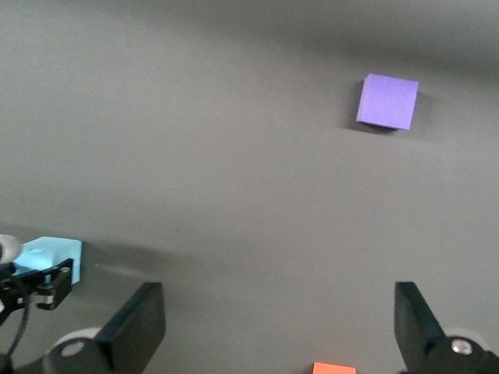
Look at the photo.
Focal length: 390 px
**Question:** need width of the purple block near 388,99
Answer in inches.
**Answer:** roughly 2.6 in

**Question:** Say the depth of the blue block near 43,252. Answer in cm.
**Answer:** roughly 51.8 cm

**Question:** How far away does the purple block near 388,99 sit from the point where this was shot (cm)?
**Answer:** roughly 48.7 cm

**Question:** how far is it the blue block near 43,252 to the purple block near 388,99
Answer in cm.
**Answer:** roughly 49.4 cm

